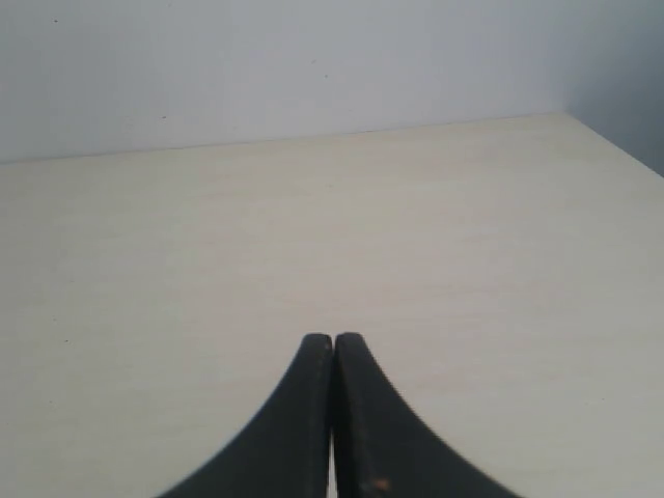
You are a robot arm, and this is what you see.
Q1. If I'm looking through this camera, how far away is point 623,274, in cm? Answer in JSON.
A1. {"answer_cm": 43.1}

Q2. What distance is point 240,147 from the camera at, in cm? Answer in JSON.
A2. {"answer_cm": 66.7}

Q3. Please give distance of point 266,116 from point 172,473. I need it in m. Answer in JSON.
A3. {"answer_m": 0.475}

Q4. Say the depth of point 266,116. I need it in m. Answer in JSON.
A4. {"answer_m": 0.672}

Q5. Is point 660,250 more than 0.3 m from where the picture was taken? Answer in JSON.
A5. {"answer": true}

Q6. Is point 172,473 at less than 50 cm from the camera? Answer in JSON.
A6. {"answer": true}

